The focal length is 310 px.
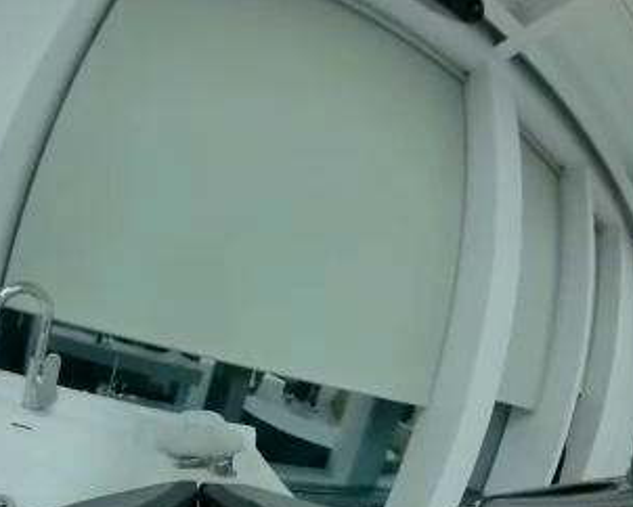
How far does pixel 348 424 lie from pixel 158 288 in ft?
4.158

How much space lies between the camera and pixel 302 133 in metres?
1.091

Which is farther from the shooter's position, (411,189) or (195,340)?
(411,189)

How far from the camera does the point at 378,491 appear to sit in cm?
139.0

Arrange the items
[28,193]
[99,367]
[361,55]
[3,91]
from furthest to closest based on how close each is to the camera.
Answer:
[361,55]
[99,367]
[28,193]
[3,91]

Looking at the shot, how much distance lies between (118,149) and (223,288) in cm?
50.3

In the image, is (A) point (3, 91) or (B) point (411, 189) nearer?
(A) point (3, 91)

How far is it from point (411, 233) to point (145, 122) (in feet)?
3.250

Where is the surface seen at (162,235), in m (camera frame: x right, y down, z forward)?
(-0.410, -0.063, 0.803)

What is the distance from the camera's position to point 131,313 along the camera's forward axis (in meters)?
0.725

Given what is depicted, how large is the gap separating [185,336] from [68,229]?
1.461ft

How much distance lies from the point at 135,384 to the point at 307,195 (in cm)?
108.3

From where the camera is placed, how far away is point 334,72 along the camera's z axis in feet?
4.000

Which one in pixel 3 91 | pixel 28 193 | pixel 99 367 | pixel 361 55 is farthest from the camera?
pixel 361 55

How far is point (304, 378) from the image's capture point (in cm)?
96.7

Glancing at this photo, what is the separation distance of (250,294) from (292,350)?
22.3cm

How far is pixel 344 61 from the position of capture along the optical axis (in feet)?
4.136

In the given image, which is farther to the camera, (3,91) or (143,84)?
(143,84)

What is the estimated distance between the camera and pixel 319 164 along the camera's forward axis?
110.2 centimetres

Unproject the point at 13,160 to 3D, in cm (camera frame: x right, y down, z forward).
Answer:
(-70.1, -28.5, 55.1)

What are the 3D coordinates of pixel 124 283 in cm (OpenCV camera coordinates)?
(-49.8, 6.4, 73.0)

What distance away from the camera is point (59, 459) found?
1.000 ft

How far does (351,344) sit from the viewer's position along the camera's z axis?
1070mm
